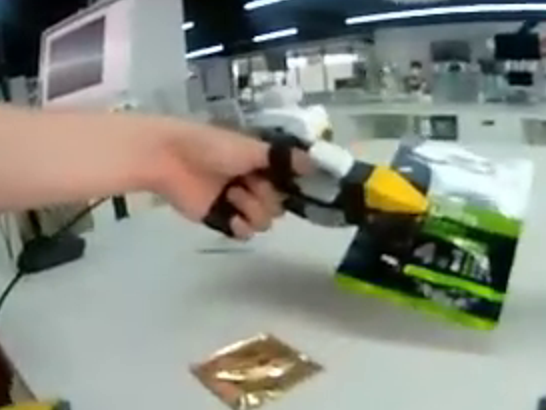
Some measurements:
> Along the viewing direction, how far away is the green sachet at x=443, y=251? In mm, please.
267 millimetres
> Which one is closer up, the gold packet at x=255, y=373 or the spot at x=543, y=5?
The gold packet at x=255, y=373
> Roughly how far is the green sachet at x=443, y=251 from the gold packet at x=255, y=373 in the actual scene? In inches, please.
5.8 inches
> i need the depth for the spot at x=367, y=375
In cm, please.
23.0 centimetres
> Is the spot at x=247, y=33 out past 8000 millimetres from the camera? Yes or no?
No
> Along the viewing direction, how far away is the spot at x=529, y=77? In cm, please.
393.2 centimetres
